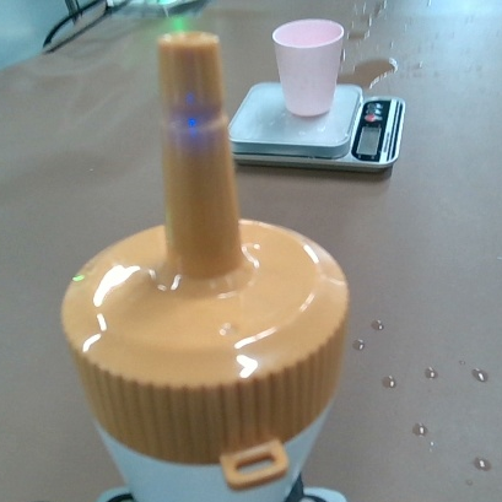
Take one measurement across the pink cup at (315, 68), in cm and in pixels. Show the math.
True size ≈ 6.8 cm
Edge pixels: (278, 68), (339, 68)
Apparent size = 339 - 278 = 61 px
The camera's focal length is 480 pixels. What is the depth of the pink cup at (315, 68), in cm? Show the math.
Depth = focal length · true size / apparent size = 480 · 6.8 / 61 = 53.5 cm
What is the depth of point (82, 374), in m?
0.08
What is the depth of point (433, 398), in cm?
34.9
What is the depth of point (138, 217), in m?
0.53
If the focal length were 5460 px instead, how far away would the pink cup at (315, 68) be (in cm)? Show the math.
Depth = focal length · true size / apparent size = 5460 · 6.8 / 61 = 608.7 cm
